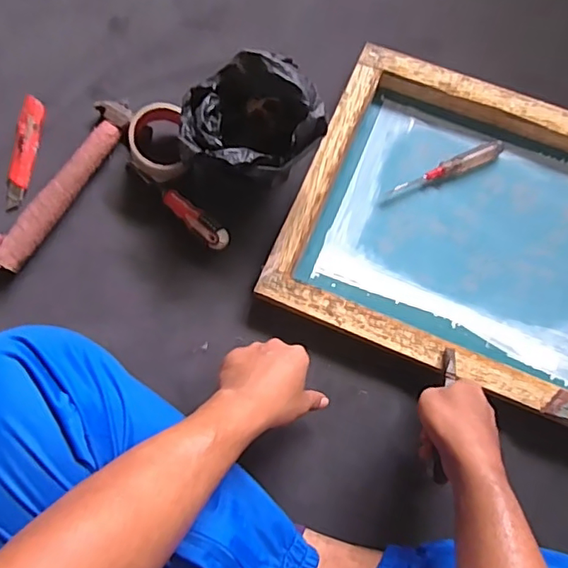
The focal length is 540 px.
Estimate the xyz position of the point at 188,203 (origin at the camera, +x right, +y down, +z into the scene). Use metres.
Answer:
(-0.124, -0.104, 0.696)

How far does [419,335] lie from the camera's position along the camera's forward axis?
0.636 meters

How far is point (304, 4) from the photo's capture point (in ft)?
2.545

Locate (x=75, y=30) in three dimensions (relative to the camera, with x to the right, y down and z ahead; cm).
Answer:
(-29.2, -35.6, 75.6)

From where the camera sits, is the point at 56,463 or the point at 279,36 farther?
the point at 279,36

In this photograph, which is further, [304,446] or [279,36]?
[279,36]

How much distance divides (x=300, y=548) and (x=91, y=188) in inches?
20.10

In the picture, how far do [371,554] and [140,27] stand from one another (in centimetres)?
74.3

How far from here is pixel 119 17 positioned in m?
0.770

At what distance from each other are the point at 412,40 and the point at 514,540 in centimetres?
64.6

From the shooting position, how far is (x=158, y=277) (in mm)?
700

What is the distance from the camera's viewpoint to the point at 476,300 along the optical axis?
666mm

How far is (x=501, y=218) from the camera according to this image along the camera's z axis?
0.694 m

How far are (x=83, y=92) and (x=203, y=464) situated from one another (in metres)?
0.551

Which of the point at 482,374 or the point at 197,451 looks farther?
the point at 482,374

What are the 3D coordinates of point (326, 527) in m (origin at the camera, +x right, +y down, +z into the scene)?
(0.047, 0.272, 0.602)

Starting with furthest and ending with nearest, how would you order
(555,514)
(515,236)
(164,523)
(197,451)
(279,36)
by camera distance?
(279,36)
(515,236)
(555,514)
(197,451)
(164,523)

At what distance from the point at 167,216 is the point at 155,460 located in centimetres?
35.7

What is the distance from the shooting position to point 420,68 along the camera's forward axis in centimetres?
71.2

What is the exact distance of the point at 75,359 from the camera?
18.98 inches

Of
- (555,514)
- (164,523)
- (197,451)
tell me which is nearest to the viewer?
(164,523)

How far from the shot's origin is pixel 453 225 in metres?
0.696

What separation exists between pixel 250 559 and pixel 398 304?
0.343m
